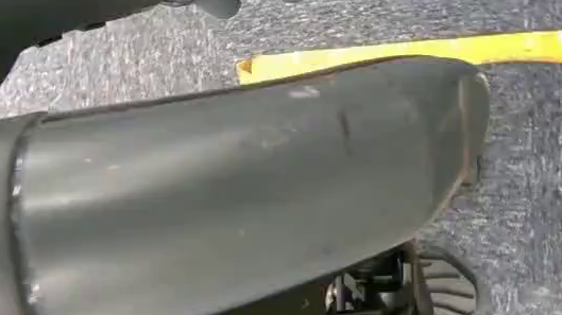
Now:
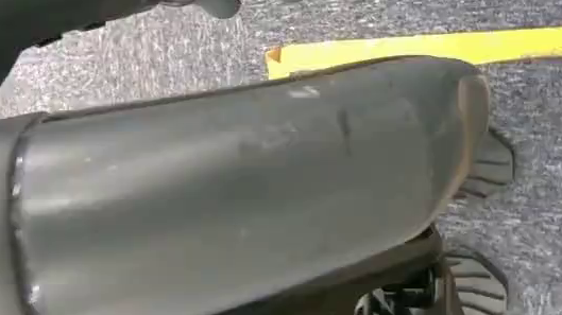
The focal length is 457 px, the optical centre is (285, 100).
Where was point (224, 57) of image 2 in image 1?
[196, 70]
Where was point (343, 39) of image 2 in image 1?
[312, 49]
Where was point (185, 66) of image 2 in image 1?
[156, 79]
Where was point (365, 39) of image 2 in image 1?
[334, 49]
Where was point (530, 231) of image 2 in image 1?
[496, 230]
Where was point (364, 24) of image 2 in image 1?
[333, 34]
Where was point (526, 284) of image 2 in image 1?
[494, 282]
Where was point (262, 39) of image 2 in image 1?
[233, 51]
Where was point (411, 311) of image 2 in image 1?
[381, 295]
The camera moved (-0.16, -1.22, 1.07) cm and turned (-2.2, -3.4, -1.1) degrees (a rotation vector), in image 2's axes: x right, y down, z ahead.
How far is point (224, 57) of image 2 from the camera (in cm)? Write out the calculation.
Match in image 1: (196, 70)
Lens distortion: small
Corrected for the turn = (196, 70) rotated by (2.2, 3.4, 1.1) degrees = (224, 51)
Shift in y = 51 - 57 = -6 px, too small to triangulate
Depth ≈ 83.6 cm
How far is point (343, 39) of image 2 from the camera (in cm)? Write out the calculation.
Match in image 1: (312, 49)
Lens distortion: small
Corrected for the turn = (312, 49) rotated by (2.2, 3.4, 1.1) degrees = (341, 32)
Shift in y = 32 - 39 = -7 px, too small to triangulate
Depth ≈ 69.5 cm
